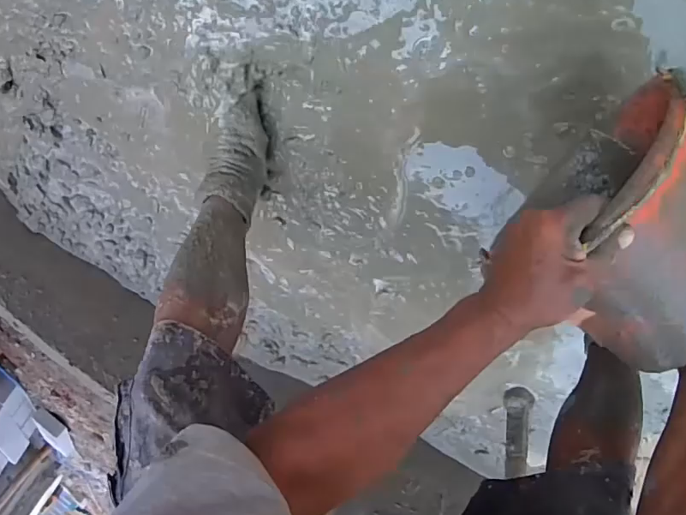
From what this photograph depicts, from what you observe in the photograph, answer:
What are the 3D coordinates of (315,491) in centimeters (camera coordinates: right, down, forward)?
(-1.6, 15.2, 31.9)

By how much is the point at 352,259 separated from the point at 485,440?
510mm

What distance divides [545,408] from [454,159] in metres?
0.526

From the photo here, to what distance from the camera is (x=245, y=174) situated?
69.5 cm

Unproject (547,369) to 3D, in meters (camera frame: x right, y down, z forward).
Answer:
(0.353, 0.200, 0.854)

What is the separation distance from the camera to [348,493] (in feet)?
1.106

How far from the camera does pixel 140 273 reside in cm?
91.7

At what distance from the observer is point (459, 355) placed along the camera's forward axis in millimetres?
343

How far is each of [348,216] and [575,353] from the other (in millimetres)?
436

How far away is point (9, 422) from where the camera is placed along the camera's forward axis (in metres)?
2.155

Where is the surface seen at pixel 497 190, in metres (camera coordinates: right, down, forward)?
(0.206, -0.086, 0.679)

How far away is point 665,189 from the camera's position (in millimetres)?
344

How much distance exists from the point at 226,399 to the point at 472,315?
275 mm

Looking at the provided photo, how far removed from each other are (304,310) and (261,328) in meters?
0.090

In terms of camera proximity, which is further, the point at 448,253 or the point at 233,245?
the point at 448,253

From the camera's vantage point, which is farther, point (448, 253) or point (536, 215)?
point (448, 253)

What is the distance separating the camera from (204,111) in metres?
0.674

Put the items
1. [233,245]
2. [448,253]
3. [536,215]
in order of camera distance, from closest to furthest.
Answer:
[536,215] → [233,245] → [448,253]

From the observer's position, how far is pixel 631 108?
1.646 feet

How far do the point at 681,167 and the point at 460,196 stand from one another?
370 millimetres

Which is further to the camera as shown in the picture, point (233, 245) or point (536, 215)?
point (233, 245)

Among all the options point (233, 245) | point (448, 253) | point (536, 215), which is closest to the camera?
point (536, 215)

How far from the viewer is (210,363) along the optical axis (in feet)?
1.687
